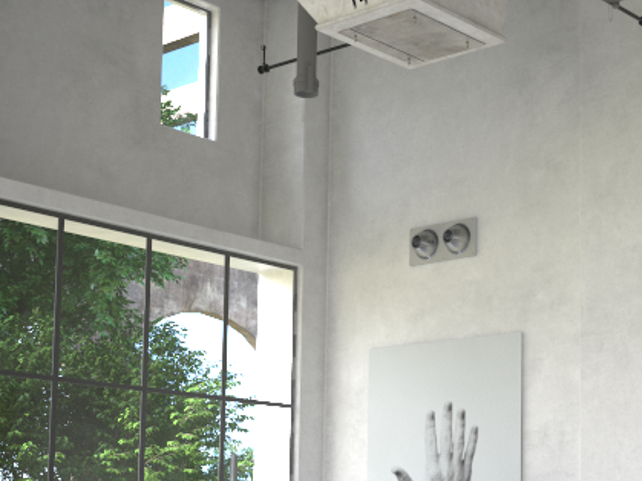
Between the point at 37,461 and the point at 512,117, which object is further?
the point at 37,461

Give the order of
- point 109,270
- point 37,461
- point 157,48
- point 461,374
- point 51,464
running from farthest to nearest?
1. point 109,270
2. point 37,461
3. point 157,48
4. point 461,374
5. point 51,464

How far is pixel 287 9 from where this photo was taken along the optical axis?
1807 cm

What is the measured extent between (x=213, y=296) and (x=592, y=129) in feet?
105

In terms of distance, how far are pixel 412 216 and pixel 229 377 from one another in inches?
854

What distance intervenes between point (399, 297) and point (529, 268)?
197 cm

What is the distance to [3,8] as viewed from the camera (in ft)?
51.0

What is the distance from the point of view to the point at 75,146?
15922 mm

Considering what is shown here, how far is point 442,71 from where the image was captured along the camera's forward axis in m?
16.6

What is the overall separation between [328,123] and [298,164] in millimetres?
763

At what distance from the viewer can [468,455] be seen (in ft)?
49.8

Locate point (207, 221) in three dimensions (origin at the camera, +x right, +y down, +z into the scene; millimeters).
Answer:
(-1383, -213, 17131)

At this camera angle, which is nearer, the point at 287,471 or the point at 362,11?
the point at 362,11

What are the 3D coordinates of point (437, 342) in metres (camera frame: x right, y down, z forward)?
(1.37, 1.19, 15.80)

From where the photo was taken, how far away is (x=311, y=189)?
1738 cm

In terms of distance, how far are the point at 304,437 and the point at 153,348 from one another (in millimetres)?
19201

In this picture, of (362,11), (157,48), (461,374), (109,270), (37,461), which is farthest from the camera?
(109,270)

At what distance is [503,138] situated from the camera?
1568 cm

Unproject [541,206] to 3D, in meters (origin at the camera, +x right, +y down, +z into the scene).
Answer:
(2.48, -0.39, 15.11)

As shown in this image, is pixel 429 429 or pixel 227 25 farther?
pixel 227 25

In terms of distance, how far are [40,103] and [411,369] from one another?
202 inches

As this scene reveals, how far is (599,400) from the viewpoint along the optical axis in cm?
1354

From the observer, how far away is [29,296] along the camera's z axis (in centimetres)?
3409
